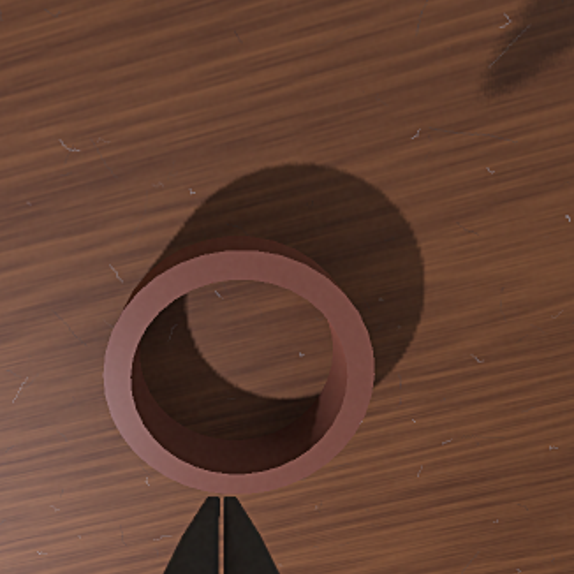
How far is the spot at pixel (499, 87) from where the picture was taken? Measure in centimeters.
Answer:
18.9 cm
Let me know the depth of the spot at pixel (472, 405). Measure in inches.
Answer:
8.7 in
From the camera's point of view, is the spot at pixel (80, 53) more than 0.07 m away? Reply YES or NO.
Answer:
YES
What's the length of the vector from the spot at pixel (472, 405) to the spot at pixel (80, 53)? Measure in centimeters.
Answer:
19.4 cm
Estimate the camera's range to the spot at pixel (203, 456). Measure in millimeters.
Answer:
194 mm
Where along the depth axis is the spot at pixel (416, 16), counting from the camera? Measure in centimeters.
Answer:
17.9 cm
